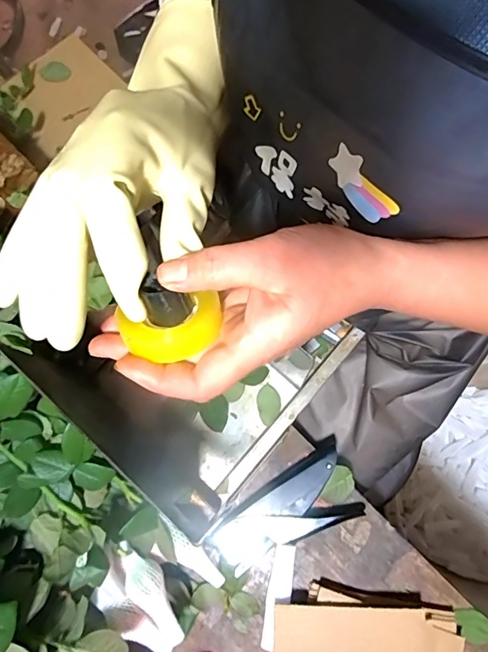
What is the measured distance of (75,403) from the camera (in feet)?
1.502

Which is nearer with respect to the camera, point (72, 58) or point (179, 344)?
point (179, 344)

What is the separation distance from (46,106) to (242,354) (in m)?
0.701

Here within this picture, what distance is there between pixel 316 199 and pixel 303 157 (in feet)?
0.091

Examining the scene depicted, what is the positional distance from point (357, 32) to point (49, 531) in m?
0.431

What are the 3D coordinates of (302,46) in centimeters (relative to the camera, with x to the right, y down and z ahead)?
(3.0, -14.4, 22.6)

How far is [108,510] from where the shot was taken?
0.444 metres

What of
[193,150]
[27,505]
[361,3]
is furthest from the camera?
[27,505]

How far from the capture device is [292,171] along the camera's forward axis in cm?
27.9

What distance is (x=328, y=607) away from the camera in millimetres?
432

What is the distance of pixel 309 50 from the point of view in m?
0.223

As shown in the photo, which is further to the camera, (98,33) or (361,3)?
(98,33)

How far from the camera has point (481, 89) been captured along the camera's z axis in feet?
0.551

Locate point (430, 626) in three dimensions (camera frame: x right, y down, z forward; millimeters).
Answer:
(173, 278, 419)

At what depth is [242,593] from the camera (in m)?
0.457

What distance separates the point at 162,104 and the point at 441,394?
39.9 centimetres

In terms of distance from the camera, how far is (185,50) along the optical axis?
0.978ft

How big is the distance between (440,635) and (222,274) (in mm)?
418

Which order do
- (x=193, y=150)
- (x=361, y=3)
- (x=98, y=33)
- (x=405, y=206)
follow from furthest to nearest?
1. (x=98, y=33)
2. (x=193, y=150)
3. (x=405, y=206)
4. (x=361, y=3)

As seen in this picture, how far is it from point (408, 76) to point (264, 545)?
16.86 inches

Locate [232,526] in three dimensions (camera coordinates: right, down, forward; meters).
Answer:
(-0.011, 0.200, 0.460)

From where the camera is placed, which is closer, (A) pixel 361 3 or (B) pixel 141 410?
(A) pixel 361 3

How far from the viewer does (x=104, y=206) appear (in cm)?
23.4
